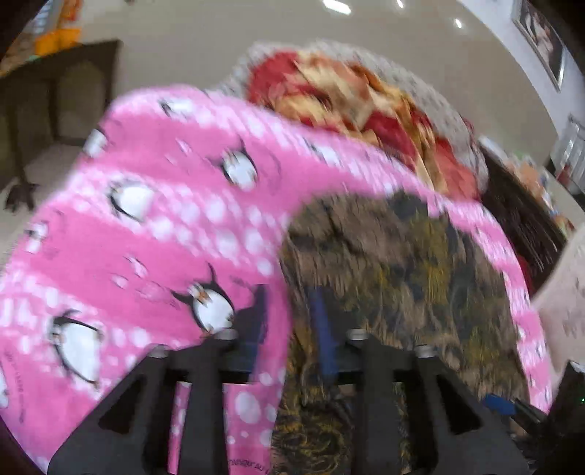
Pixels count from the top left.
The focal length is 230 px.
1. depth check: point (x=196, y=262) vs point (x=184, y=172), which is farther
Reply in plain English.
Point (x=184, y=172) is further away.
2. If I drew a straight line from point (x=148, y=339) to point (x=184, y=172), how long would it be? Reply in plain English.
Close to 15.8 cm.
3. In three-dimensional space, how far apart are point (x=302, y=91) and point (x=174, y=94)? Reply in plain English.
About 35.0 cm apart.
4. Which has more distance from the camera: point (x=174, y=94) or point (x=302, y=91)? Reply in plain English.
The more distant is point (x=302, y=91).
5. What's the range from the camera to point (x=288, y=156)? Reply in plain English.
Looks like 23.1 cm.
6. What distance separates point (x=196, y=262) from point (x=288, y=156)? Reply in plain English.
Straight line: 14.4 cm.
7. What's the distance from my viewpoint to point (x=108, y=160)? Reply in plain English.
Approximately 17.8 cm.
